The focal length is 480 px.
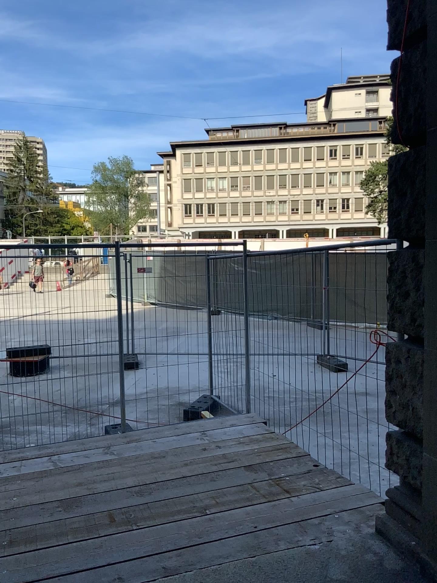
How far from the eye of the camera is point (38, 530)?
112 inches

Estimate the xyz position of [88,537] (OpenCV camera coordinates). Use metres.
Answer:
(-0.74, 1.45, 2.77)

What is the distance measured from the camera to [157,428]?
15.2ft

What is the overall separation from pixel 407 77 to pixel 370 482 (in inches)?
130

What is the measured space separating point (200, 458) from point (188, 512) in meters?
0.81

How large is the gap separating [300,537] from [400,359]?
117 centimetres

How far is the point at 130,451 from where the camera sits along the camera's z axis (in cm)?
400

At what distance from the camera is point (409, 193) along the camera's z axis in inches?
98.7

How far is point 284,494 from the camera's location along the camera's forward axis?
3.26 meters

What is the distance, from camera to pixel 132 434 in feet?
14.4

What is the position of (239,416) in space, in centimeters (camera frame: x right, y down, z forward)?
(22, 135, 497)

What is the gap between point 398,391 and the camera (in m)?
2.61

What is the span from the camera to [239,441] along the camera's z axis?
13.6ft

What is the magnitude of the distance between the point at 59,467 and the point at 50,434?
64 centimetres

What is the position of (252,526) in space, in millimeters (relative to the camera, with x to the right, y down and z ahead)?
(208, 1428, 2869)

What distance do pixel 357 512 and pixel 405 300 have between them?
4.56 ft

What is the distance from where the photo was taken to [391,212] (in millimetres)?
2635
